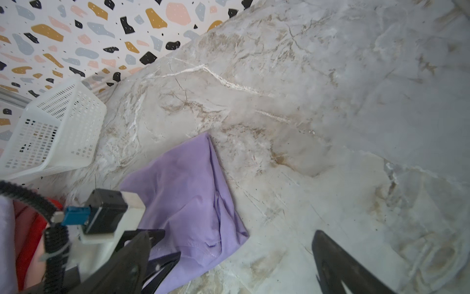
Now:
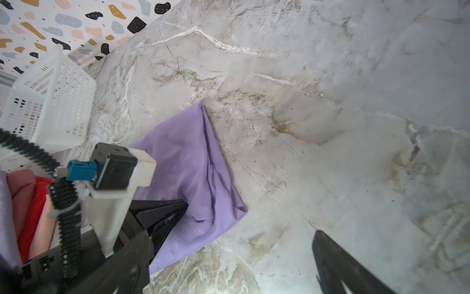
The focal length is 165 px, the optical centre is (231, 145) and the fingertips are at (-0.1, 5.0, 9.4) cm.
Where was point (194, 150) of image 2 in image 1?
[201, 176]
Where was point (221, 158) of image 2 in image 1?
[225, 185]
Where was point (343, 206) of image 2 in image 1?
[334, 233]
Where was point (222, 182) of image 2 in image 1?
[226, 208]
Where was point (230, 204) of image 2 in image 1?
[234, 229]
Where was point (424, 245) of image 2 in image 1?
[404, 271]
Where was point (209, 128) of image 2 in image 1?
[214, 157]
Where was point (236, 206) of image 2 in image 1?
[239, 231]
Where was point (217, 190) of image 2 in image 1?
[222, 216]
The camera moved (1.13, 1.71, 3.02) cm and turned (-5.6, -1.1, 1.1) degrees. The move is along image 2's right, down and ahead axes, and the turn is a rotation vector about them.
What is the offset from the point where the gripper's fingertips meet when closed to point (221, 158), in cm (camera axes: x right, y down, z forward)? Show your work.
Same point in image 1: (225, 185)
Lens distortion: small, but non-square pixels can throw off triangulation
Depth by eye ≈ 24.7 cm
Right of the camera = (x - centre x) * depth / focal length = (221 - 231) * 24.7 / 165 = -1.5 cm
Down from the camera = (y - centre y) * depth / focal length = (158 - 145) * 24.7 / 165 = 1.9 cm
From the fingertips = (right, down, depth) - fingertips = (-1.5, 1.9, 24.7) - (-0.1, 5.0, 9.4) = (-1.4, -3.1, 15.3) cm
Would the fingertips close on that exact spot? no
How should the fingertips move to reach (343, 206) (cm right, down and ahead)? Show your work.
Same point in image 1: (334, 233)
Lens distortion: small
Without the rotation = (334, 233) rotated by (5.6, 1.1, -1.1) degrees = (335, 212)
Disparity in x = 335 - 343 = -8 px, too small to triangulate
Depth by eye ≈ 17.9 cm
Right of the camera ≈ 12.1 cm
Down from the camera ≈ 6.2 cm
From the fingertips = (right, down, depth) - fingertips = (12.1, 6.2, 17.9) - (-0.1, 5.0, 9.4) = (12.2, 1.2, 8.5) cm
Would the fingertips close on that exact spot? no
